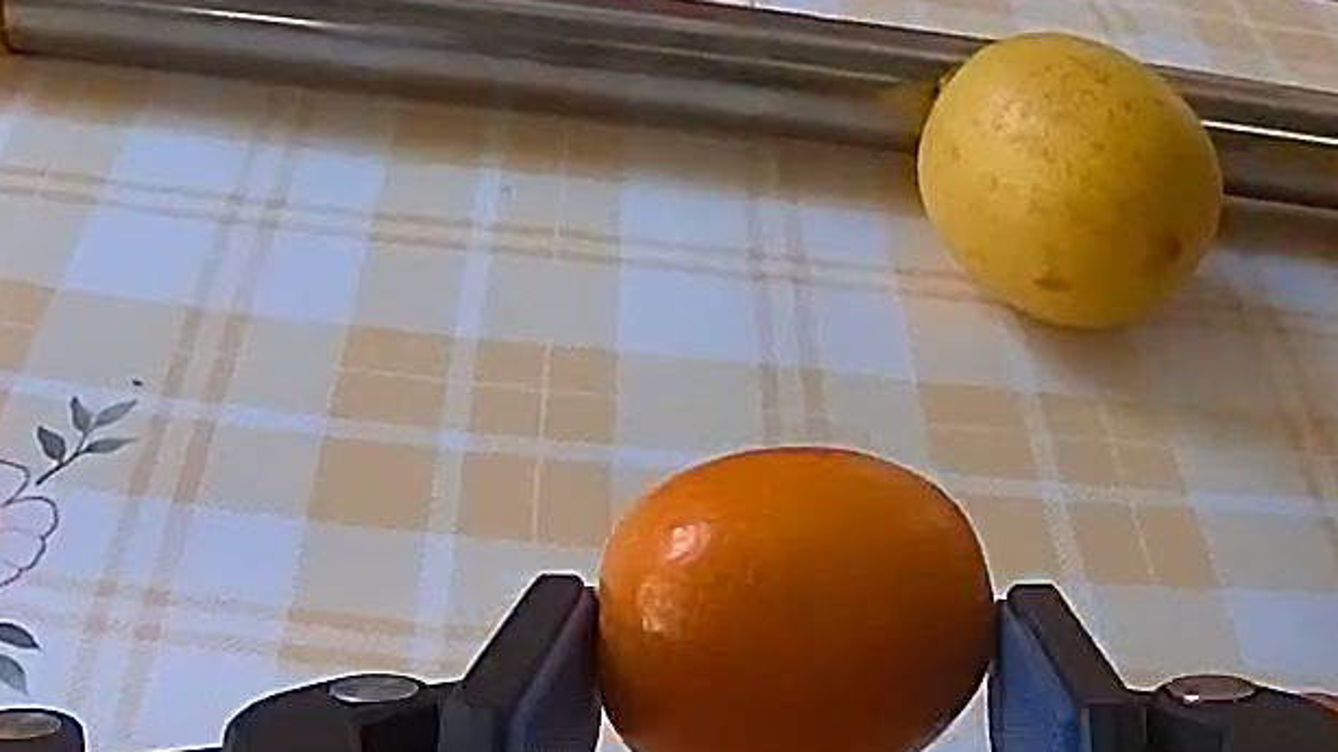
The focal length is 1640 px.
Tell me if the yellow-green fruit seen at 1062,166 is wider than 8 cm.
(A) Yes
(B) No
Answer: B
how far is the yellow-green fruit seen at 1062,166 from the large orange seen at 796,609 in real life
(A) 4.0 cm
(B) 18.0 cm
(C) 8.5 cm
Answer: B
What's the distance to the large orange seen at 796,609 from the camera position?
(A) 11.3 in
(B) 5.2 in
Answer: B
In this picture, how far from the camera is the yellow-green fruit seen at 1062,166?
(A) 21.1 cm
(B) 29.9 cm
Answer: B
